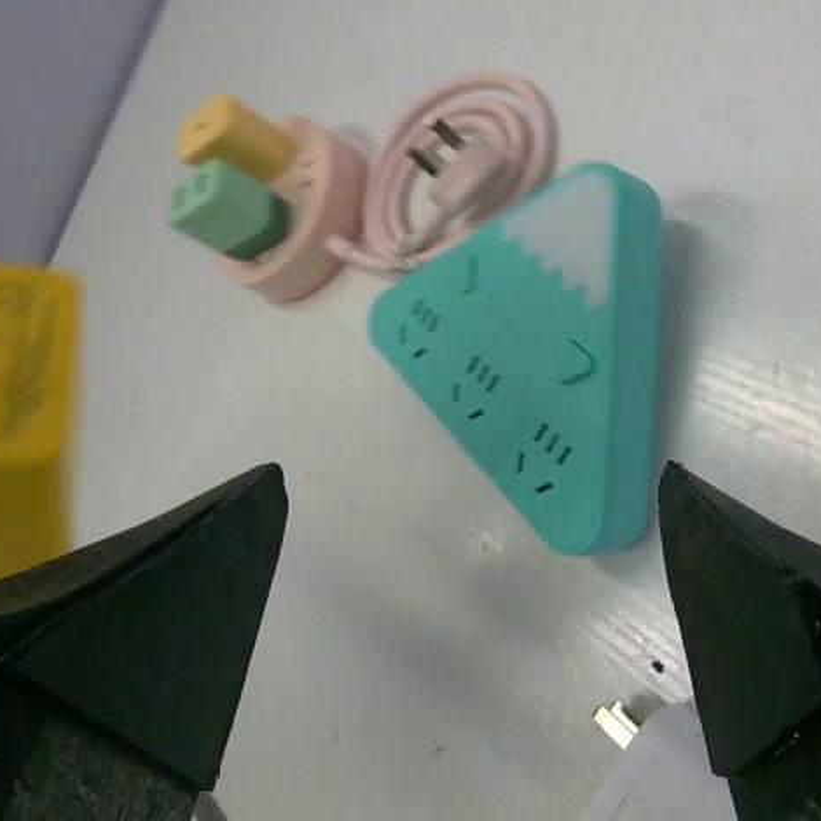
- fingertip advance needed to reach the yellow cube at pixel (224, 131) (mm): 239
- lateral correction for the teal mountain-shaped power strip: right
- lateral correction for the yellow cube at pixel (224, 131): left
